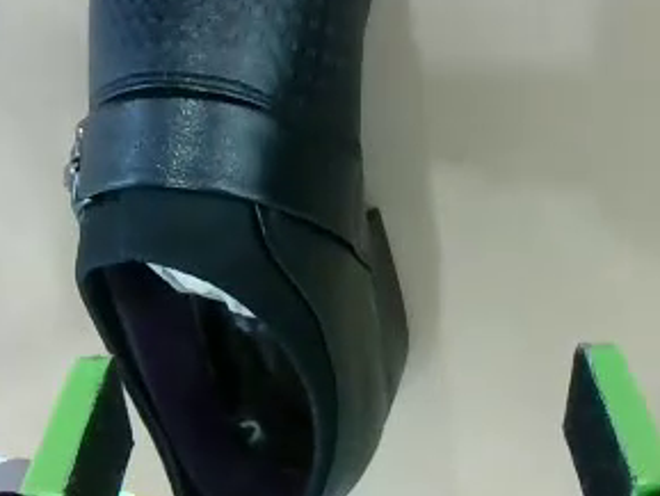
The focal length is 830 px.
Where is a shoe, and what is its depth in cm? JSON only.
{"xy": [236, 275], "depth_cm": 18.6}
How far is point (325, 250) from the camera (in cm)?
20.2
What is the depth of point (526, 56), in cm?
23.5
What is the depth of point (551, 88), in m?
0.24
